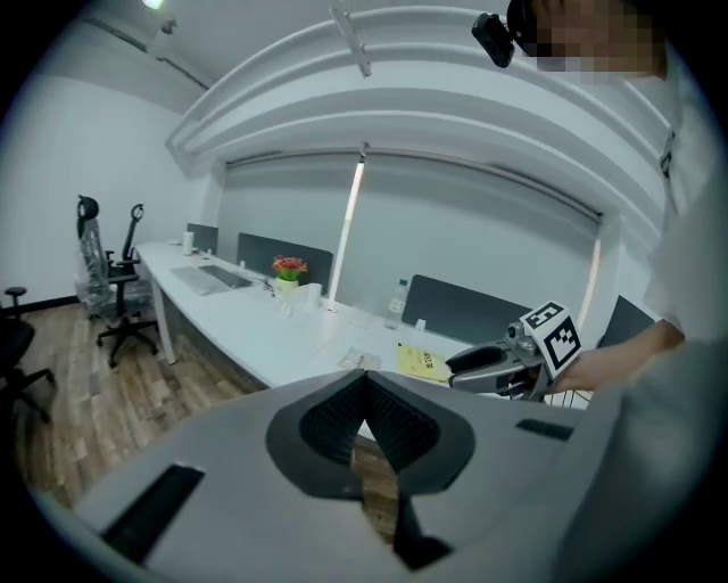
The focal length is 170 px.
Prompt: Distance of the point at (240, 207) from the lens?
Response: The range from the camera to the point at (240, 207) is 57.5 inches.

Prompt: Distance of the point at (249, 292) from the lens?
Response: The range from the camera to the point at (249, 292) is 28.7 inches.

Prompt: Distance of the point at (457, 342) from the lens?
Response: The range from the camera to the point at (457, 342) is 28.6 inches.

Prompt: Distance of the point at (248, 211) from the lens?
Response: The range from the camera to the point at (248, 211) is 56.1 inches.

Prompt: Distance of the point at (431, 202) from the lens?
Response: The range from the camera to the point at (431, 202) is 37.4 inches.

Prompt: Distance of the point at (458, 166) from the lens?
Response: The range from the camera to the point at (458, 166) is 34.0 inches.

